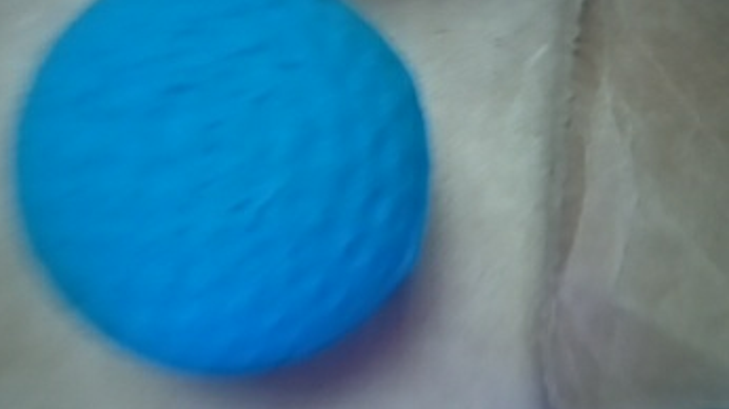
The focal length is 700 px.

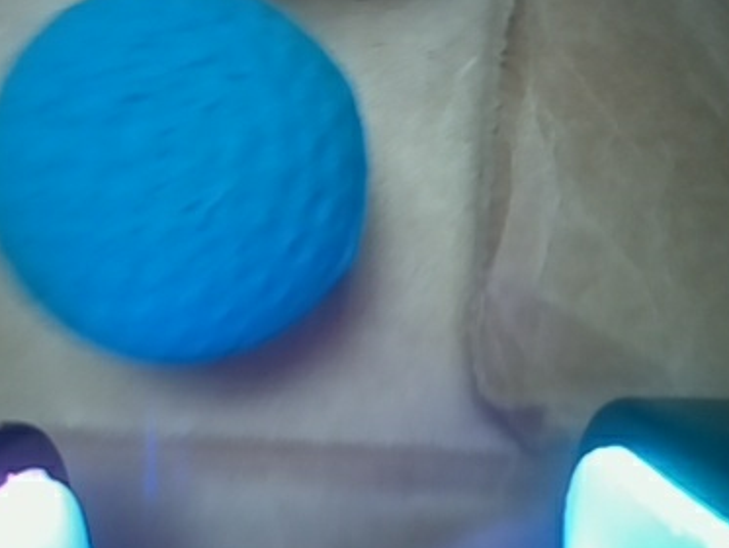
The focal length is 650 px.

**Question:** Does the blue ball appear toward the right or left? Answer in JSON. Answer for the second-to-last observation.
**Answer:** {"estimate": "left"}

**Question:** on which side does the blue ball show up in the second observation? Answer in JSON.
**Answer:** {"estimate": "left"}

